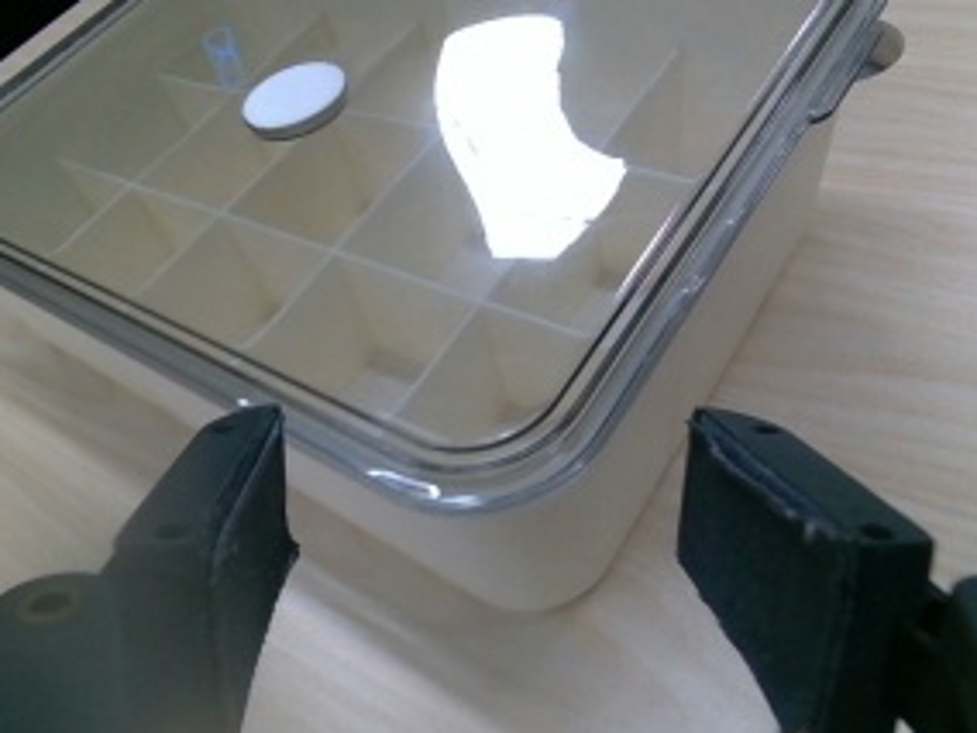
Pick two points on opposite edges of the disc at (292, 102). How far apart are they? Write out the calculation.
Real span: about 3.4 cm
Endpoints: (249, 124), (344, 76)
Apparent span = sqrt((344 - 249)^2 + (124 - 76)^2) = 106 px
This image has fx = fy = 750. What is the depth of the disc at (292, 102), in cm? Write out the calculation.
Distance from the camera = focal length * real span / apparent span = 750 * 3.4 / 106 = 24.1 cm
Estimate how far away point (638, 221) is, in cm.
23.6
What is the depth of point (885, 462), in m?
0.202
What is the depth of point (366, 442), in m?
0.151
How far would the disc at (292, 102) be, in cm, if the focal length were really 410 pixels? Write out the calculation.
Distance from the camera = focal length * real span / apparent span = 410 * 3.4 / 106 = 13.2 cm
